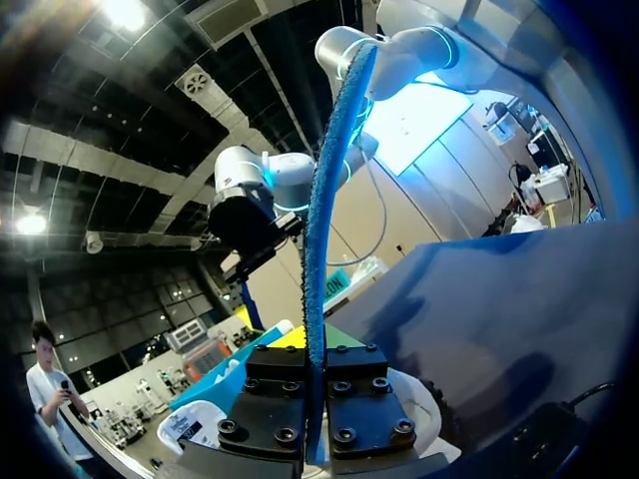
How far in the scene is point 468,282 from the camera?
0.322 meters

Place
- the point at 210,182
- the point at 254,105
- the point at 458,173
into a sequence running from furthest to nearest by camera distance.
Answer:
the point at 210,182 > the point at 254,105 > the point at 458,173

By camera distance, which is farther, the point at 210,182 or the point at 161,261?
the point at 161,261

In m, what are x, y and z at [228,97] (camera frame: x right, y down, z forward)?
(-1.860, -3.095, 3.343)

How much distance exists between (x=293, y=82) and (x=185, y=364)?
604.7 centimetres

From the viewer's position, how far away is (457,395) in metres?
0.141

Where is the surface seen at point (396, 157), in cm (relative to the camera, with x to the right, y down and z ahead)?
(72.1, -79.0, 169.1)

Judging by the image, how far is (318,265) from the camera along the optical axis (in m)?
0.067

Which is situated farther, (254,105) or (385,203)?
(254,105)

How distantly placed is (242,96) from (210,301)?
6.844 meters

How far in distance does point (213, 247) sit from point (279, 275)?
6.571 m

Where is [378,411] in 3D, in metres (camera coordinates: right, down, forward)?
(0.020, 0.055, 0.051)

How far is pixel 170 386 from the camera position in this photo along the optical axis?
4660 mm

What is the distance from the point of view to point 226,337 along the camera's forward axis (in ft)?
21.660

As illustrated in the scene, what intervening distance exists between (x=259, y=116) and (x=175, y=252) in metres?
5.788

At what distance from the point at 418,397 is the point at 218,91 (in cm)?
483.1

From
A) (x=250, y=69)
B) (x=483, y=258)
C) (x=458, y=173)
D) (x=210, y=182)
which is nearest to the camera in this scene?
(x=483, y=258)

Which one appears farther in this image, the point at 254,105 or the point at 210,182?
the point at 210,182

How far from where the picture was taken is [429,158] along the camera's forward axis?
193.0 centimetres

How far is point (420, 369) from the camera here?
231 mm

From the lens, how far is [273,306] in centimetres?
245.3

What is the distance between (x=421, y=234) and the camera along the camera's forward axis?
1.942 m

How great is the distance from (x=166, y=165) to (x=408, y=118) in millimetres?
4992
